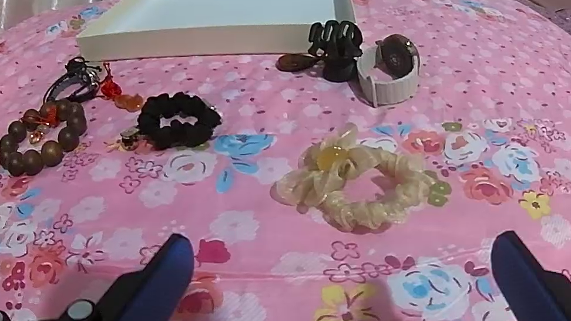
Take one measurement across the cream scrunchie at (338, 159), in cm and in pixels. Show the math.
True size ~ 4.8 cm
Edge pixels: (335, 224), (372, 147)
Size in the image = sqrt((372 - 335)**2 + (224 - 147)**2) = 85 px
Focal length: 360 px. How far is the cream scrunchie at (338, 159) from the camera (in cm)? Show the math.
Distance from the camera = focal length * true size / size in the image = 360 * 4.8 / 85 = 20.3 cm
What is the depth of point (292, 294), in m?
0.158
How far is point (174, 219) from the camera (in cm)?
18.7
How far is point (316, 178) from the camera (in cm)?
20.4
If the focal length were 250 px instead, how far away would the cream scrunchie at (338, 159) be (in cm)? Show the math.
Distance from the camera = focal length * true size / size in the image = 250 * 4.8 / 85 = 14.1 cm
